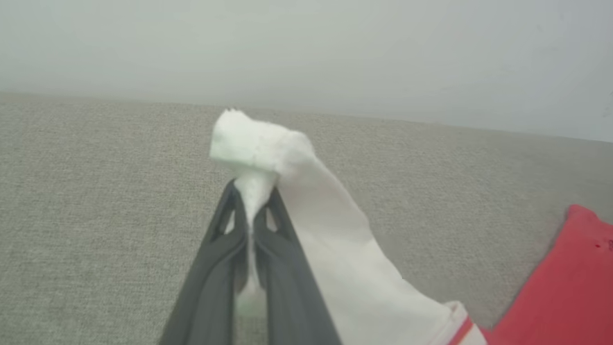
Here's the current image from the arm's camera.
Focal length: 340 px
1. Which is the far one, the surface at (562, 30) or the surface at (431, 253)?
The surface at (562, 30), it's more distant.
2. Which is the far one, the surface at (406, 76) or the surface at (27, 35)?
The surface at (406, 76), it's more distant.
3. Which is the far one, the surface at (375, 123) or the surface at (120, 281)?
The surface at (375, 123), it's more distant.
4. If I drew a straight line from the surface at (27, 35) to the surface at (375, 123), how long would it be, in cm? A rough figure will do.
They're about 48 centimetres apart.
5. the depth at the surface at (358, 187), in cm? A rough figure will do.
Somewhere near 28 centimetres.
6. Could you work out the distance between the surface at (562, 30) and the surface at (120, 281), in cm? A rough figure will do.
Roughly 71 centimetres in a straight line.
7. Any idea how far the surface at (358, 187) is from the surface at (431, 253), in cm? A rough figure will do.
Approximately 7 centimetres.
